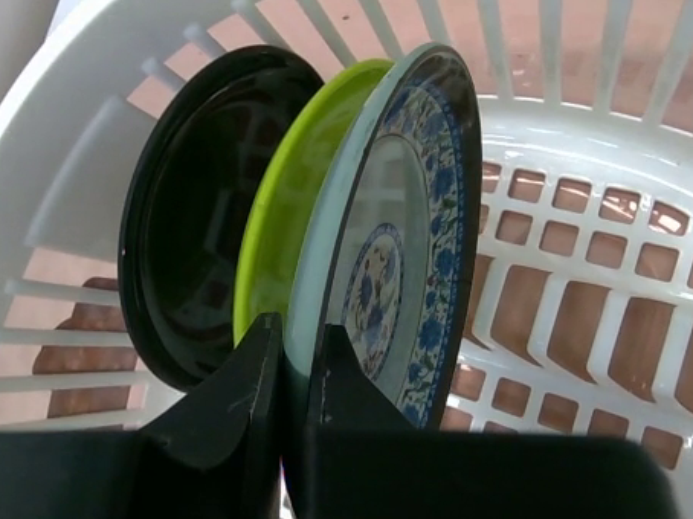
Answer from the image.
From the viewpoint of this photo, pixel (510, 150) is 30.4 centimetres away.
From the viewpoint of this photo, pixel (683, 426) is 26.0 centimetres away.
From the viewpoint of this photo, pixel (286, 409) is 11.4 centimetres away.
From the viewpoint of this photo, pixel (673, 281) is 27.2 centimetres away.
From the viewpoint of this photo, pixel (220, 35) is 23.3 centimetres away.
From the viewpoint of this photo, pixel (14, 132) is 21.7 centimetres away.
